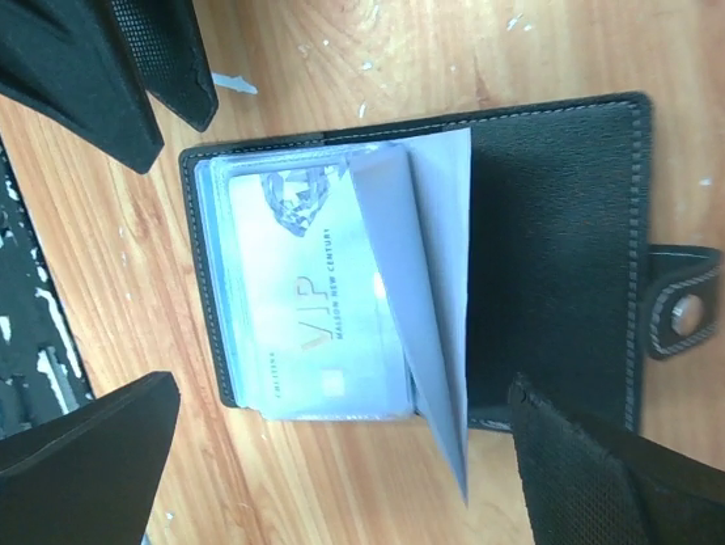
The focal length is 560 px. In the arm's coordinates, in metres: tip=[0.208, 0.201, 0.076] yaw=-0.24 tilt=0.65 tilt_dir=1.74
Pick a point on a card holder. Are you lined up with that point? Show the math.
Card holder: pixel (565, 284)
Spot straight below the gripper: (381, 332)
Gap right in the image: about 0.058 m
Gap up in the image: about 0.020 m
Image right, in the arm's axes = (cos(yaw), sin(yaw)) = (cos(-0.24), sin(-0.24)) = (0.971, -0.238)
Image up, in the arm's axes = (-sin(yaw), cos(yaw)) = (0.238, 0.971)
Move = gap right * image right + gap up * image up = 0.058 * (0.971, -0.238) + 0.020 * (0.238, 0.971) = (0.061, 0.006) m
Target = tip + move = (0.208, 0.201) + (0.061, 0.006) = (0.269, 0.207) m
Distance to move = sqrt(0.061^2 + 0.006^2) = 0.061 m
Lined up (within 0.02 m)? 0.061 >= 0.02, so no
